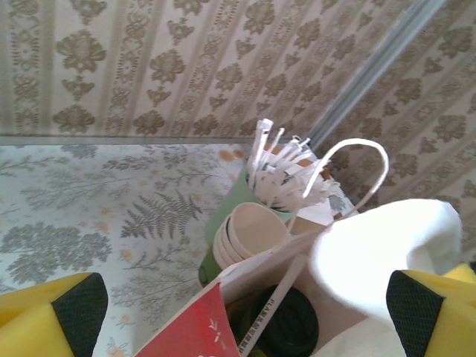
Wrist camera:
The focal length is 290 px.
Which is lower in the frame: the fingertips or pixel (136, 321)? Pixel (136, 321).
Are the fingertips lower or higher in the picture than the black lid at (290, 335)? Higher.
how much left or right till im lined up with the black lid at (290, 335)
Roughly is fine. Right by 2 inches.
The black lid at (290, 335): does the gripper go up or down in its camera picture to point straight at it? Down.
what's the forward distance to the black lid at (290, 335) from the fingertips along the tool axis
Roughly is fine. About 6 inches.
